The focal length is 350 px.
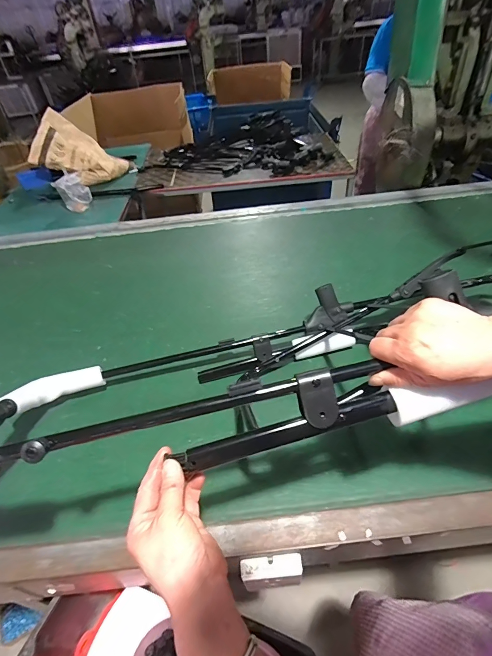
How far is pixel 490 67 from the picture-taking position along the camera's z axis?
1.190 m

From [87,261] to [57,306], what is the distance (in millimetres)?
201

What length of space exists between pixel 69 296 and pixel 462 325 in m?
0.918

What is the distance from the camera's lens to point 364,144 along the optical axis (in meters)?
1.978

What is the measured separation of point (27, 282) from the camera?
0.998 m

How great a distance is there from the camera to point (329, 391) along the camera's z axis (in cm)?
35.2

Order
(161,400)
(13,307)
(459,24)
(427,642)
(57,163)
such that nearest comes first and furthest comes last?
(427,642)
(161,400)
(13,307)
(459,24)
(57,163)

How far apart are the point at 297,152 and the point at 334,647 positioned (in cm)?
171.0

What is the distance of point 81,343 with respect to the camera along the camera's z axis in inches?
32.04

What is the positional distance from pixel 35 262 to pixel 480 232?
1.377 m

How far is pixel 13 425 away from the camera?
65.9 cm

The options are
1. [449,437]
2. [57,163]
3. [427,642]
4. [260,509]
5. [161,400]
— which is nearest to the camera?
[427,642]

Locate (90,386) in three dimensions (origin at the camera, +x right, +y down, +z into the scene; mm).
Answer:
(-304, 114, 684)

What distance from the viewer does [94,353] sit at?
0.788m

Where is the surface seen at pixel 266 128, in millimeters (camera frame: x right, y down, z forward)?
(101, -973, 1702)

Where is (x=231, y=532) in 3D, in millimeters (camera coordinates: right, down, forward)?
(-21, 292, 498)

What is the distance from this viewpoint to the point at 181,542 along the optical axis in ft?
0.972

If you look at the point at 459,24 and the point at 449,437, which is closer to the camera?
the point at 449,437

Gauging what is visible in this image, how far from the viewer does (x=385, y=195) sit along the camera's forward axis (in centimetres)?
123.3

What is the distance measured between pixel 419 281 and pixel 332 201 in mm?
644

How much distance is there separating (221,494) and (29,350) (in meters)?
0.576

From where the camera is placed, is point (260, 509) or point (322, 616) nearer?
point (260, 509)

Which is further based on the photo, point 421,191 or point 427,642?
point 421,191
